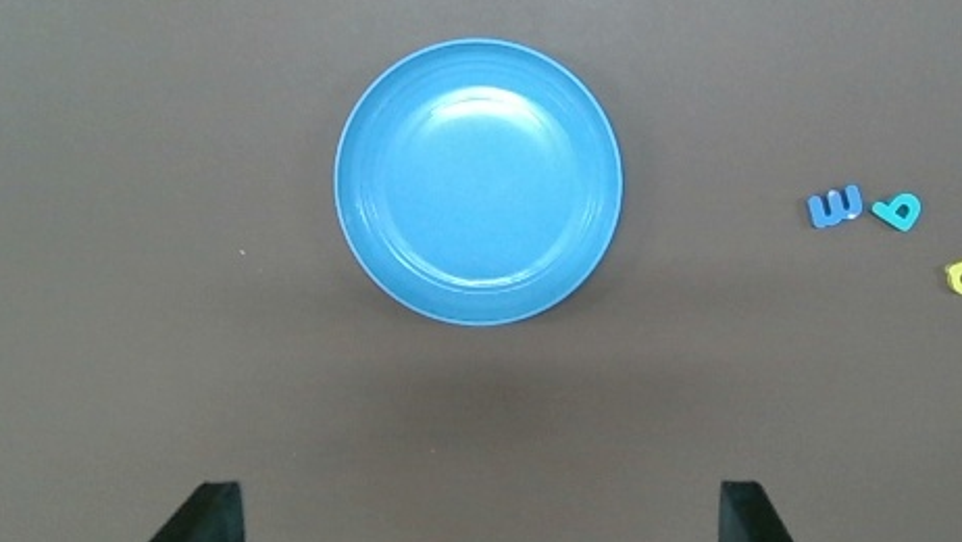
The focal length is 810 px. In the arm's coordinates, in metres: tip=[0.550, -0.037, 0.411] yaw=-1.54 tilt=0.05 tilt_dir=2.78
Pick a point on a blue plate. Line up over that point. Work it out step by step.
Blue plate: pixel (479, 159)
Going straight down, the gripper lands at: (533, 203)
Gap right in the picture ≈ -0.037 m
Gap up in the picture ≈ 0.031 m
Picture right, in the arm's axes = (cos(yaw), sin(yaw)) = (cos(-1.54), sin(-1.54)) = (0.031, -1.000)
Picture up, in the arm's axes = (-sin(yaw), cos(yaw)) = (1.000, 0.031)
Move = gap right · picture right + gap up · picture up = -0.037 · (0.031, -1.000) + 0.031 · (1.000, 0.031) = (0.030, 0.038) m
New position = tip + move = (0.550, -0.037) + (0.030, 0.038) = (0.580, 0.001) m
Length of the move = √(0.030² + 0.038²) = 0.048 m
Lined up before moving (within 0.02 m)? 0.048 ≥ 0.02, so no
